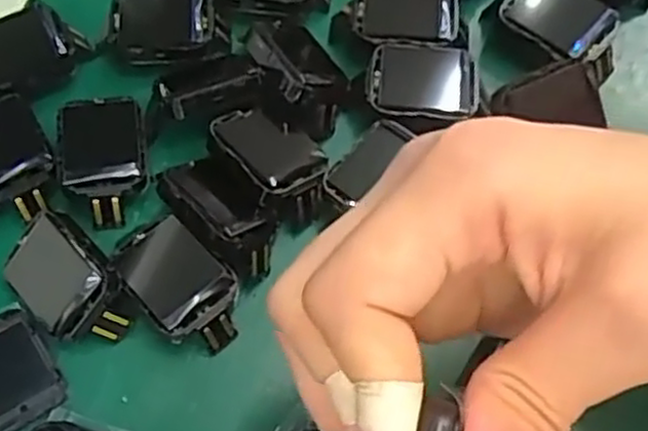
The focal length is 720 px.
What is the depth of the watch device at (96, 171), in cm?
26.8
